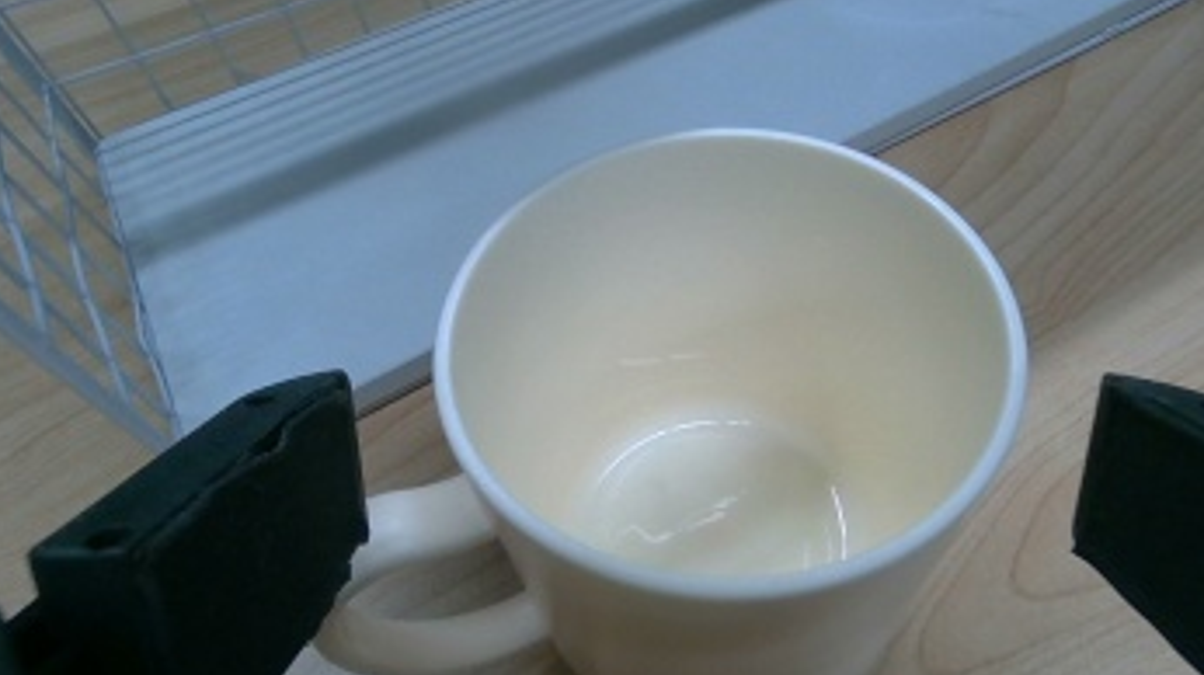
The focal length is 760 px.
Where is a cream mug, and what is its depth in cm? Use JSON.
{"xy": [729, 342], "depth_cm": 17.1}
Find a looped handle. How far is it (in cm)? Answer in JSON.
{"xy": [387, 641], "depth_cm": 13.2}
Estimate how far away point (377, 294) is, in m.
0.216
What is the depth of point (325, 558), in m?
0.081
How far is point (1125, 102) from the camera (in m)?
0.266
